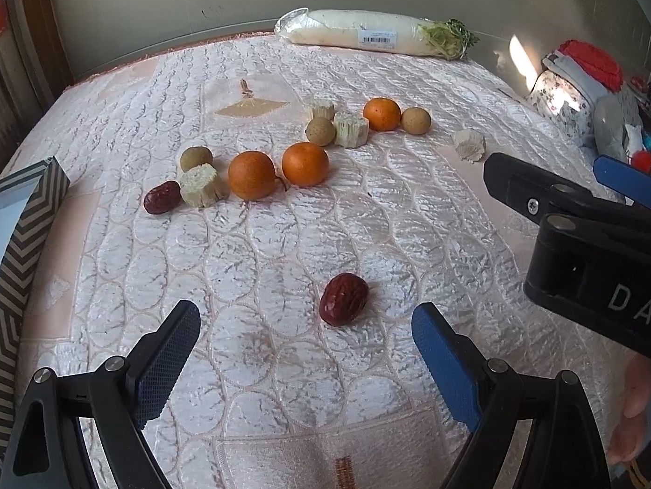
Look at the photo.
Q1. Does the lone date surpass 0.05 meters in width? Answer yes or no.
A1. no

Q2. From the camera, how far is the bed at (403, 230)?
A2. 0.175 meters

